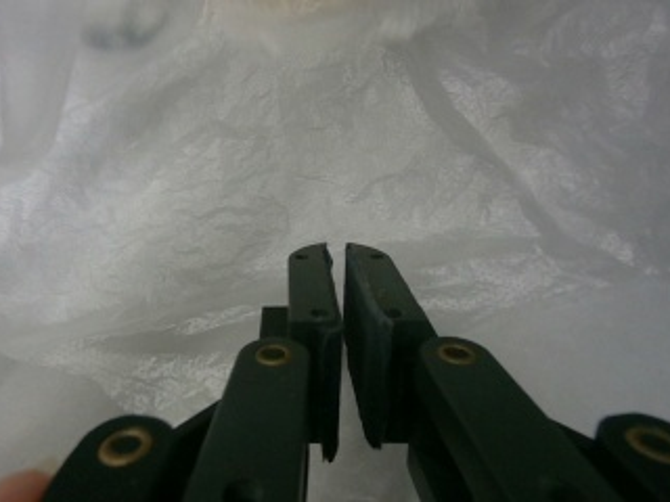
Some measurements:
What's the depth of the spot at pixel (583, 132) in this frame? From the viewpoint of this photo, the spot at pixel (583, 132) is 14.2 cm away.
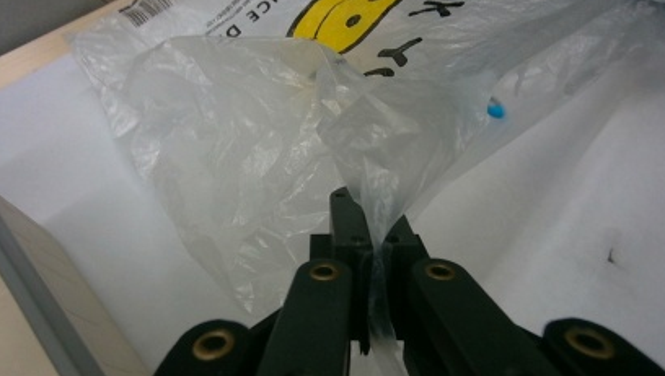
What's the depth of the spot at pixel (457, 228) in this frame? From the viewpoint of this photo, the spot at pixel (457, 228) is 21.5 cm away.
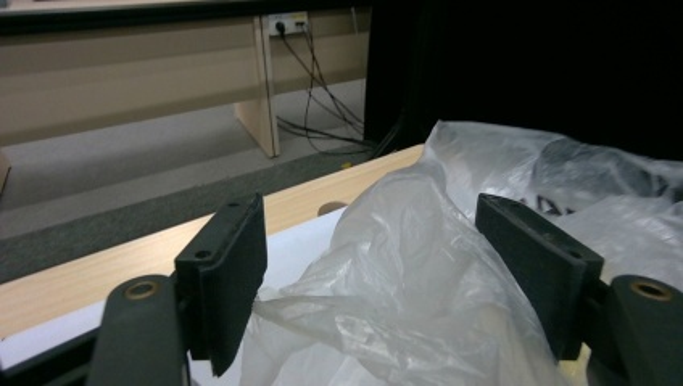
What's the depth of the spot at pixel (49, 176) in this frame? From the viewpoint of this photo, the spot at pixel (49, 176) is 167.5 cm away.
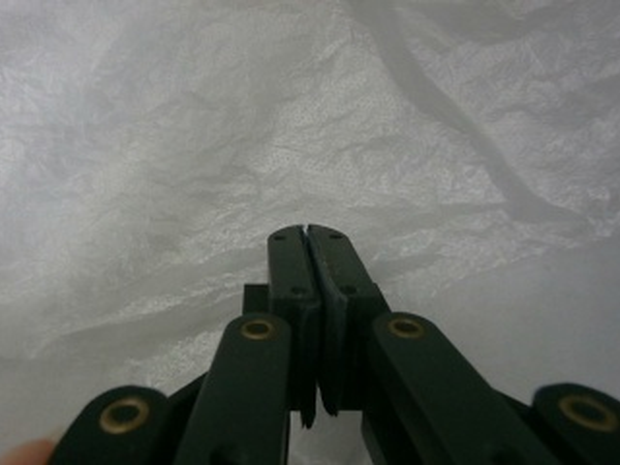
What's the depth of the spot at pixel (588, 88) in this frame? From the viewpoint of this photo, the spot at pixel (588, 88) is 13.5 cm away.
